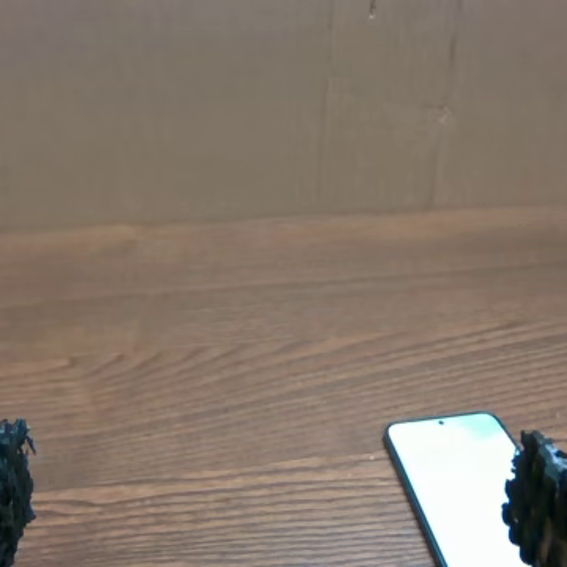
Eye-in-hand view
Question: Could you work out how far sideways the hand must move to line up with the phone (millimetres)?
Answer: right 106 millimetres

